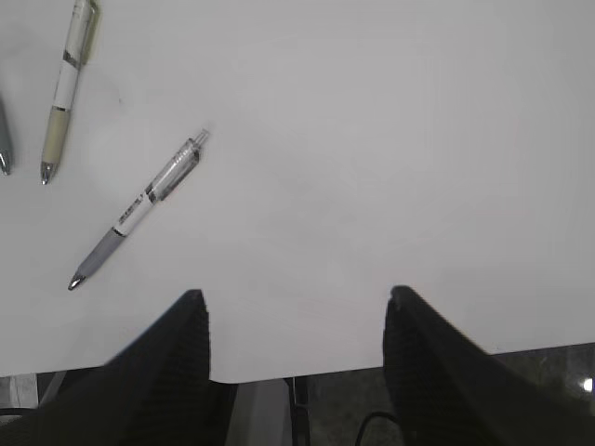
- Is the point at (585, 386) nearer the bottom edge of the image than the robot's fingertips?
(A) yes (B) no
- (A)
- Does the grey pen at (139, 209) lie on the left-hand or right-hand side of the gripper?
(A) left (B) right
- (A)
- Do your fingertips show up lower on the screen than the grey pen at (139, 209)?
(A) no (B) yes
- (B)
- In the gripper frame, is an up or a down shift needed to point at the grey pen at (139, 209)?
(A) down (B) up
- (A)
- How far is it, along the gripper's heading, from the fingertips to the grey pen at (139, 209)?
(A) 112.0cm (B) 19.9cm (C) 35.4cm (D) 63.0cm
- (B)
